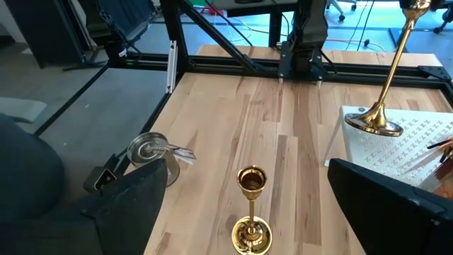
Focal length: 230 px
Should a centred tool travel towards or away from the left side of the frame to grab the slim gold stem at (x=408, y=29)?
away from
Which side of the photo is the slim gold stem at (x=408, y=29) on, right or left?
right
